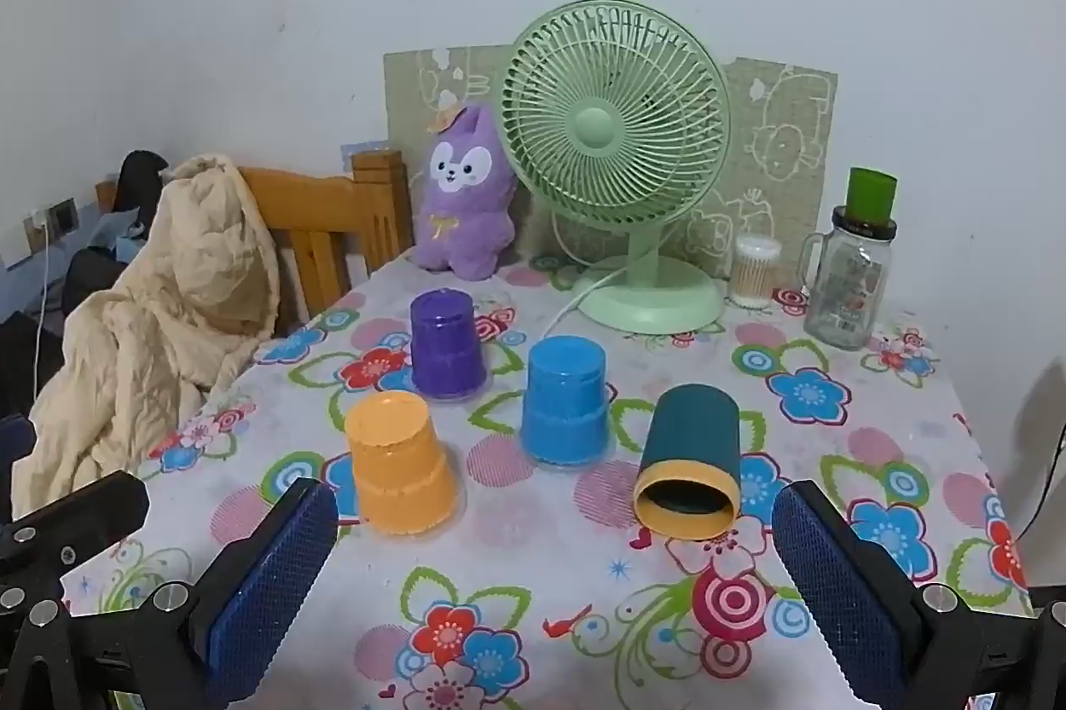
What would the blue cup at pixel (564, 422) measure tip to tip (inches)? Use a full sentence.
Measured along its longest side, the blue cup at pixel (564, 422) is about 3.6 in.
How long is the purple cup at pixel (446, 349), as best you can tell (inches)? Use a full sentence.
The length of the purple cup at pixel (446, 349) is about 3.7 in.
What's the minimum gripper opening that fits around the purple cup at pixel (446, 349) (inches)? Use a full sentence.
To fit around the purple cup at pixel (446, 349), the fingers should spread 2.3 in.
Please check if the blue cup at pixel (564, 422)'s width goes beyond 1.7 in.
Yes.
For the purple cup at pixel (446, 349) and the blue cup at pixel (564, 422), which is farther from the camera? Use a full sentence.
Depth comparison of the purple cup at pixel (446, 349) and the blue cup at pixel (564, 422): the farther is the purple cup.
